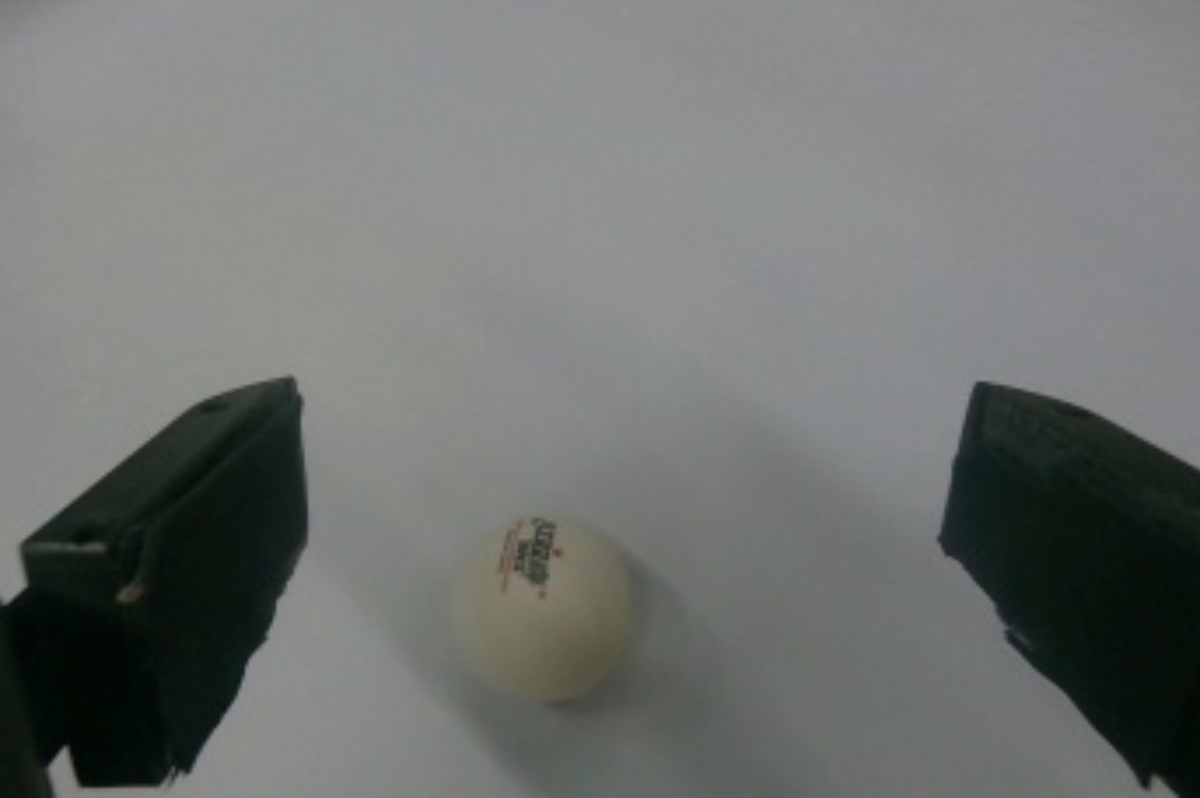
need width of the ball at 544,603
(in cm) About 3.9 centimeters, judging by the image.
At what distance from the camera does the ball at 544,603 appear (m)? I'd say 0.152 meters.
